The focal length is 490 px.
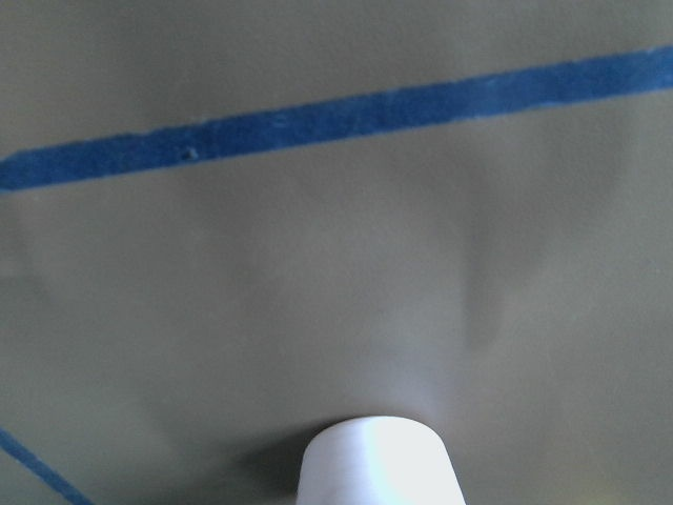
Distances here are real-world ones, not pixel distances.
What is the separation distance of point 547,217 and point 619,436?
5.43 inches

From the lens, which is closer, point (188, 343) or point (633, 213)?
point (633, 213)

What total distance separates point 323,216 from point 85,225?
59 mm

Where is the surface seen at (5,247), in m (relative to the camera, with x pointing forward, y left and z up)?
(0.125, 0.085, 0.001)

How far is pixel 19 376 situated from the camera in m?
0.161

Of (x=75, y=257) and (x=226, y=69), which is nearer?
(x=226, y=69)

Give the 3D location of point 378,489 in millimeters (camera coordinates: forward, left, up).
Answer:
(160, -13, -79)

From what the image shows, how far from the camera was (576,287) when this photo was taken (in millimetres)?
145

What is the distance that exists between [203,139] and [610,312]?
0.132m

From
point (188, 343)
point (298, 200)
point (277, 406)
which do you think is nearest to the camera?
point (298, 200)

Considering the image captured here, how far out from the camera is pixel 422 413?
189 millimetres

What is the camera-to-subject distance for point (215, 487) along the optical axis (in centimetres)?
22.4

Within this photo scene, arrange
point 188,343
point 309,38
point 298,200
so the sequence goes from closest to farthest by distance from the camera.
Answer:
point 309,38, point 298,200, point 188,343

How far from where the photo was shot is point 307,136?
0.356 feet

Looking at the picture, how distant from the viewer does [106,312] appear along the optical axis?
143mm

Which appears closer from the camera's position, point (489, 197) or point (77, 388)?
point (489, 197)

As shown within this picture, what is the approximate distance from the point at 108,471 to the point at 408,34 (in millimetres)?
211

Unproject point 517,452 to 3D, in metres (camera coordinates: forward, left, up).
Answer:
(0.214, -0.079, -0.089)

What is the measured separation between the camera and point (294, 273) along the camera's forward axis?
136 millimetres

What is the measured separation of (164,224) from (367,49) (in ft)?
0.213

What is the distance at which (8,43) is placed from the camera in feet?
0.303

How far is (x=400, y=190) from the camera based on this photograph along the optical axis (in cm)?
11.9

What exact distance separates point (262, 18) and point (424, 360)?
0.118 meters
